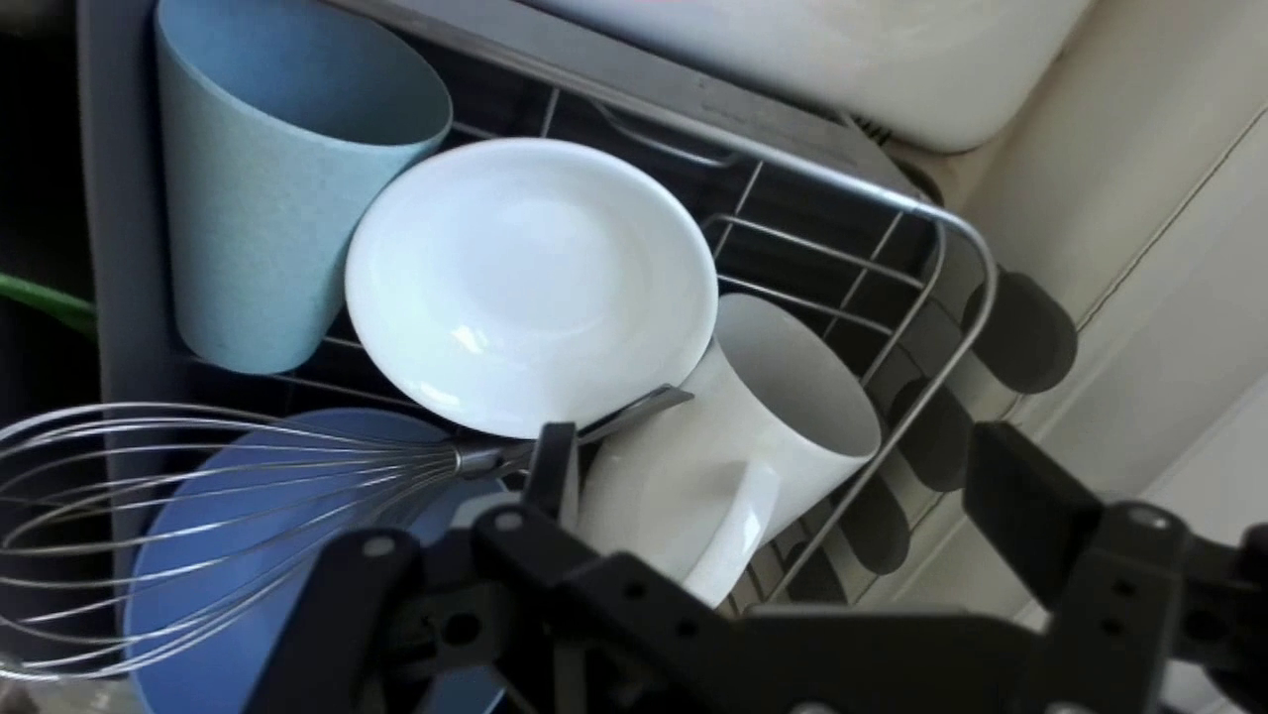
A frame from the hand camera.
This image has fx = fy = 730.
Operator: Suppose a tracker confused the two and placed the whisk at the white mug's location. In the image, is its error toward the right or left?
Robot: right
Operator: To move the blue-grey cup toward the frame edge it is already nearest, should the wrist yaw right or left?
Robot: right
Operator: Suppose the robot is aiming for the whisk but is positioned above the white mug by mistake. To fix this, should it move left or right?
Robot: left
Operator: If the robot kept only the left half of the image, would the part of the dish rack at (825, 231) still be visible?
Robot: no
